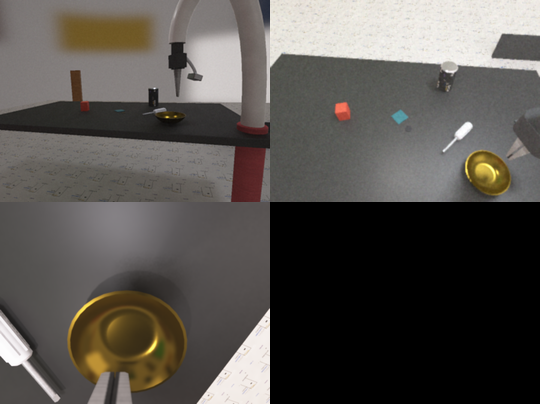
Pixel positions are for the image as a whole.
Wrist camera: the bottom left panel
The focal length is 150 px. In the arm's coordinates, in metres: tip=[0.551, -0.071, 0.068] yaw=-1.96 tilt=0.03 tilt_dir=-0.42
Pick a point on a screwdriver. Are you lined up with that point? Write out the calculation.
Screwdriver: pixel (21, 354)
Where the gripper would land: (125, 309)
Error right in the picture ≈ -0.125 m
Error up in the picture ≈ -0.053 m
Picture right, in the arm's axes = (cos(yaw), sin(yaw)) = (cos(-1.96), sin(-1.96)) = (-0.379, -0.925)
Picture up, in the arm's axes = (-sin(yaw), cos(yaw)) = (0.925, -0.379)
Move = error right * picture right + error up * picture up = -0.125 * (-0.379, -0.925) + (-0.053) * (0.925, -0.379) = (-0.002, 0.136) m
Goal = tip + move = (0.551, -0.071) + (-0.002, 0.136) = (0.549, 0.065) m
Distance to move = sqrt((-0.002)^2 + 0.136^2) = 0.136 m
Lined up (within 0.02 m)? 0.136 >= 0.02, so no
